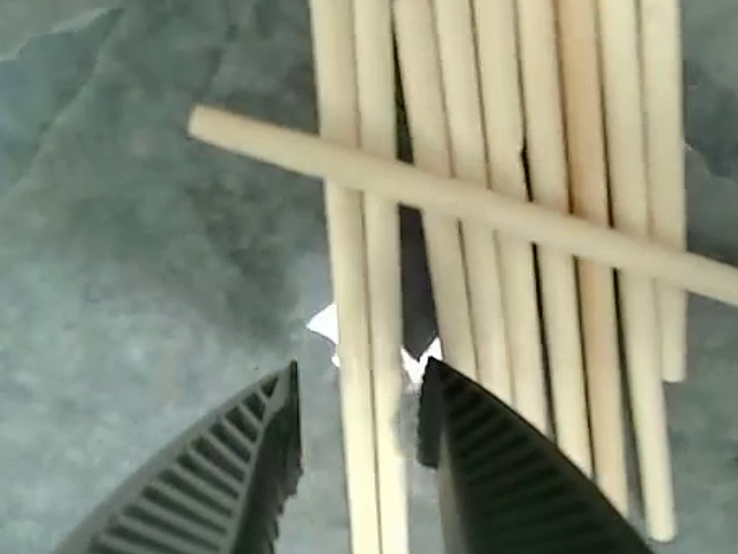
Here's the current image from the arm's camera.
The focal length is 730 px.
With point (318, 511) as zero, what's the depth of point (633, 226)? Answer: That's about -0.035 metres.
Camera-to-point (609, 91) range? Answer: About 0.118 metres.
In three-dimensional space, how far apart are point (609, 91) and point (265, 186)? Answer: Close to 0.058 metres.
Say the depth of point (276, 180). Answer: The depth is 0.124 metres.
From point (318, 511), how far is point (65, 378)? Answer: Around 0.061 metres, point to point.
